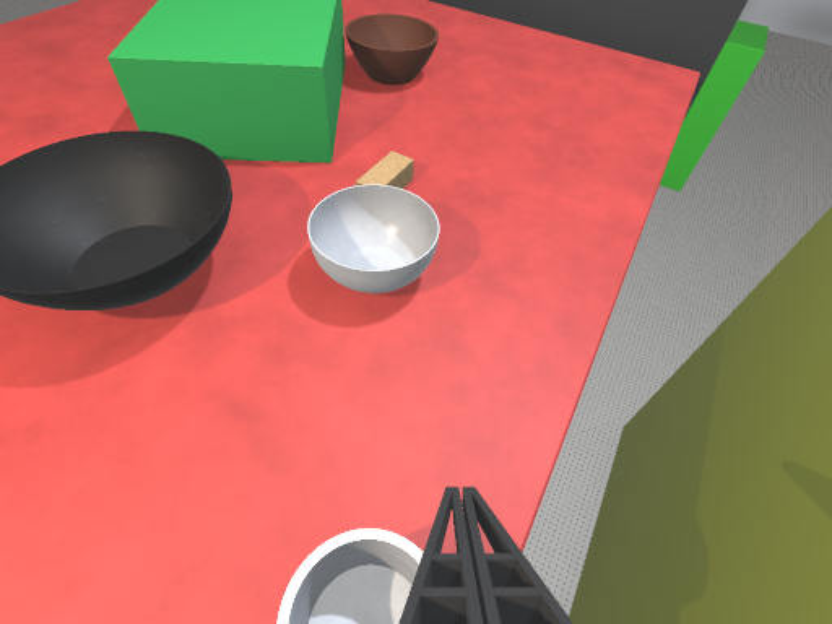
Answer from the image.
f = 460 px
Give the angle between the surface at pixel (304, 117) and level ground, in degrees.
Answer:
About 90 degrees.
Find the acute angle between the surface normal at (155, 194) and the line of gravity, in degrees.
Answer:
About 47 degrees.
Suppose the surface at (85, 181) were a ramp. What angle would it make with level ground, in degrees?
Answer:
About 55 degrees.
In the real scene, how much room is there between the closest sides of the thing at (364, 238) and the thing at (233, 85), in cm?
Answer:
About 11cm.
